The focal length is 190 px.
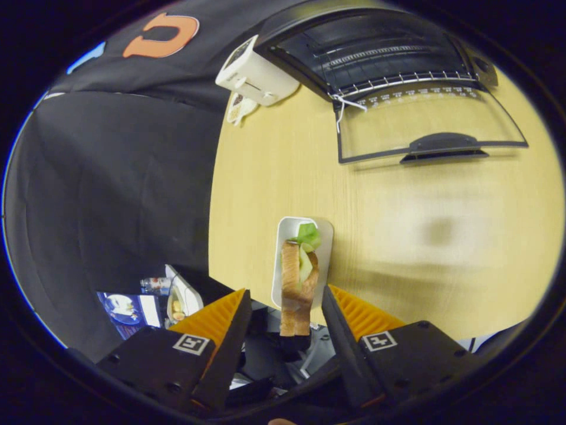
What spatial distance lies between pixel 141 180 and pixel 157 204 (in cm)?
13.4

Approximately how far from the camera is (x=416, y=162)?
19.1 cm

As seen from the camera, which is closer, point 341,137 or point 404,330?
point 404,330

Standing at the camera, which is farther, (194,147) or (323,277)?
(194,147)

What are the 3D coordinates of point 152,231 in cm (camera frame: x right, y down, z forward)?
(-54.3, 8.6, 64.8)

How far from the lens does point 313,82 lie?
0.703 feet

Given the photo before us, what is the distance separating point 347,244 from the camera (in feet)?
0.777

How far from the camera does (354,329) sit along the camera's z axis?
0.077 metres

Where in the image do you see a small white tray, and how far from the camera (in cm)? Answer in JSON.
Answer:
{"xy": [286, 227], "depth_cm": 29.5}

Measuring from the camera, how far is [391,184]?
0.700 ft

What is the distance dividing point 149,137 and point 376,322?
0.868 m

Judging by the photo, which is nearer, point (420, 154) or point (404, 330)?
point (404, 330)

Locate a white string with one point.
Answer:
[353,104]

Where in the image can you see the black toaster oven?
(375,47)

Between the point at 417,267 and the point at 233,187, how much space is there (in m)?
0.413

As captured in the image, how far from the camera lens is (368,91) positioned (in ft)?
0.674

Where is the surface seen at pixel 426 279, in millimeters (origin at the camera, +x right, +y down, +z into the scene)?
(164, 87, 157)

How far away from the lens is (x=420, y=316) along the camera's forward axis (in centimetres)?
14.4

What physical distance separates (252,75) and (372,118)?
243mm

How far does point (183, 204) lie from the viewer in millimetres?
725

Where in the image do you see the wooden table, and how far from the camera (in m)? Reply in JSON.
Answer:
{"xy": [434, 236], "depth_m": 0.164}
